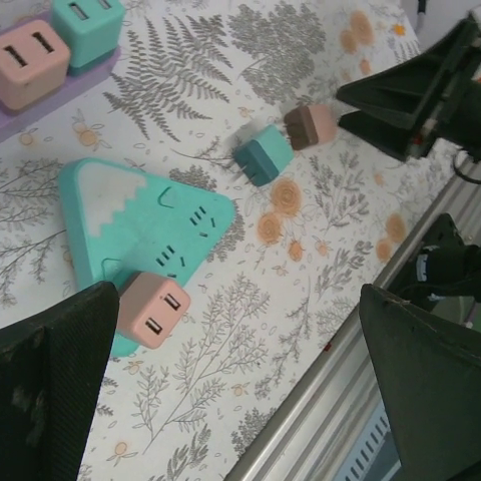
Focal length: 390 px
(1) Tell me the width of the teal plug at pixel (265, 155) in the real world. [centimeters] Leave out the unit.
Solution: 5.0
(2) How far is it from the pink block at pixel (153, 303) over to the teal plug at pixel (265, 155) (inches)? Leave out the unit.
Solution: 7.4
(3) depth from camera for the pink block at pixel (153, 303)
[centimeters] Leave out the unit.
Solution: 23.0
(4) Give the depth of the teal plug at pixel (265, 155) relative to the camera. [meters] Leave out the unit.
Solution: 0.359
